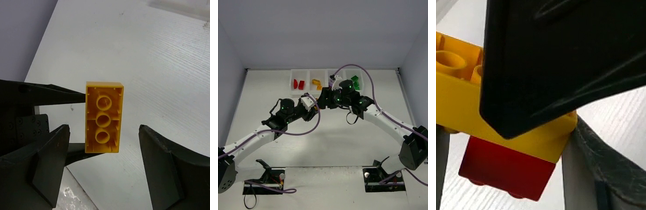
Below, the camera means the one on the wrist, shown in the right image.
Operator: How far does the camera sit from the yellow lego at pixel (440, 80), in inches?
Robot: 4.5 in
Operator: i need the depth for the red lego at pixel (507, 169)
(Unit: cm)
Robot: 12.9 cm
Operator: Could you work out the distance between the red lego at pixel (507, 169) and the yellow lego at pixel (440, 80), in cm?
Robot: 4.1 cm
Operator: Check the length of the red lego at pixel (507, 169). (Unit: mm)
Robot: 31 mm
